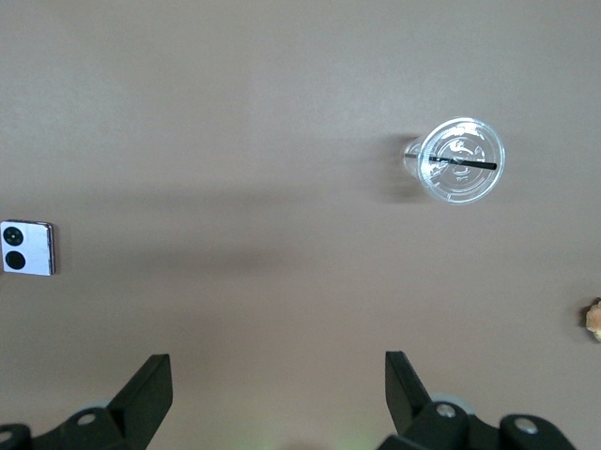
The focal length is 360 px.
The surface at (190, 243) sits 0.581 metres from the camera.
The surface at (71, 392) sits 0.648 metres from the camera.
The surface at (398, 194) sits 0.557 metres from the camera.
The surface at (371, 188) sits 0.556 metres from the camera.
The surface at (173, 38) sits 0.516 metres from the camera.
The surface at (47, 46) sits 0.522 metres from the camera.
